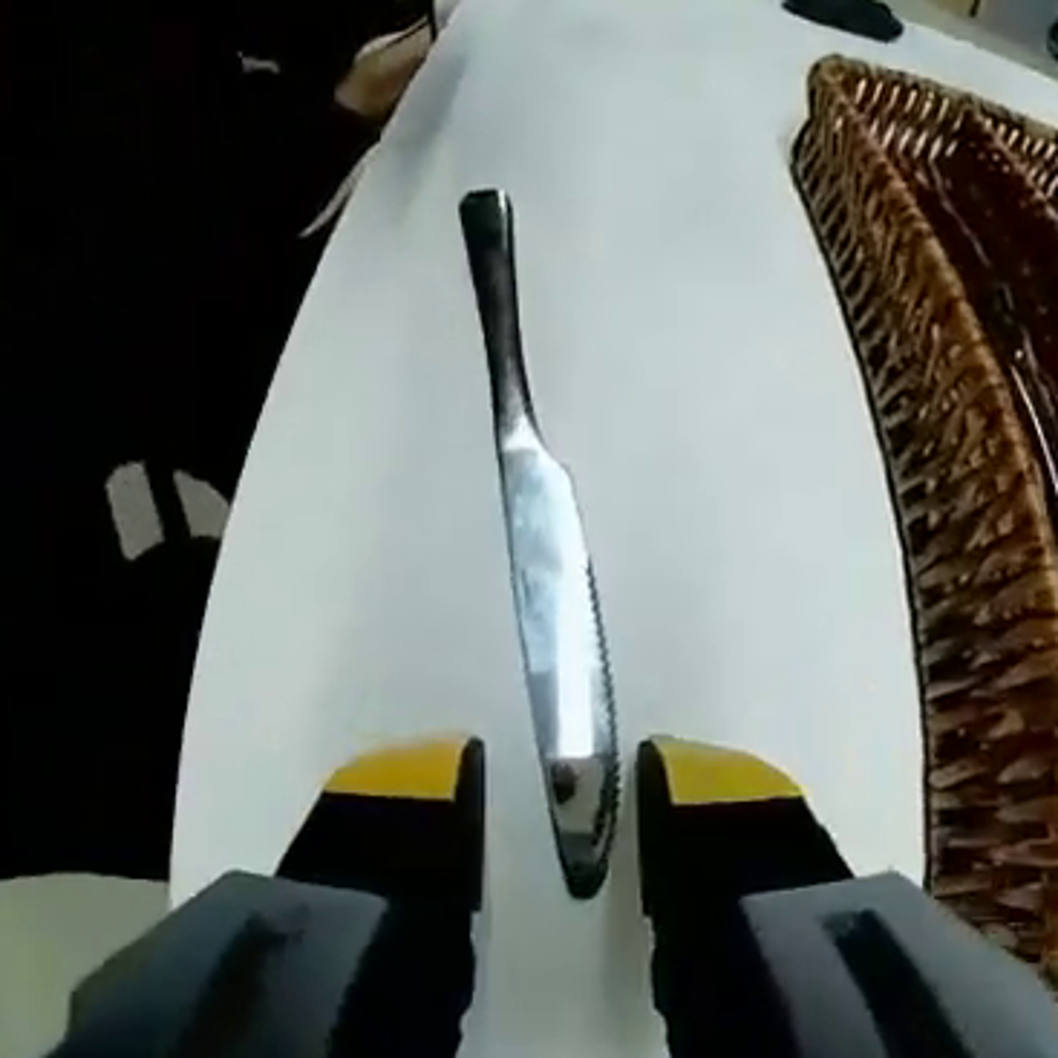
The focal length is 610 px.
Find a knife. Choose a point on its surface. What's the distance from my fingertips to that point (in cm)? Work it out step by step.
Where the fingertips would meet: at (602, 728), depth ≈ 12.8 cm
Knife: at (554, 580), depth ≈ 14.6 cm
Ahead = object depth − fingertip depth = 14.6 − 12.8 = 1.8 cm
Right of the fingertips ≈ -1.0 cm
Down from the fingertips ≈ -3.1 cm
Total distance = √(ahead² + right² + down²) = √(1.8² + (-1.0)² + (-3.1)²) = 3.7 cm
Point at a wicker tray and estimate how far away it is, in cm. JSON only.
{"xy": [1053, 442], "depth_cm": 15.1}
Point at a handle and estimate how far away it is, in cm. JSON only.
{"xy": [482, 211], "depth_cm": 21.1}
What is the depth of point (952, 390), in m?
0.127
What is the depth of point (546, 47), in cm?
29.3
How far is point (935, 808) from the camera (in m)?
0.111
